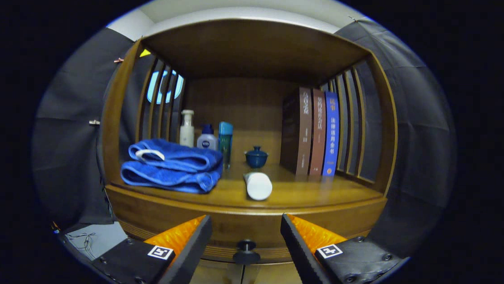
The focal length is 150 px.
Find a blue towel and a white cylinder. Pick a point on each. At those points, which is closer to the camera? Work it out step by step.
Blue towel: pixel (189, 160), depth ≈ 26.8 cm
White cylinder: pixel (259, 185), depth ≈ 21.8 cm
Depths: 21.8 < 26.8
Answer: white cylinder
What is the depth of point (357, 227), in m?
0.194
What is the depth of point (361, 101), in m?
0.284
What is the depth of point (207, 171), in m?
0.270
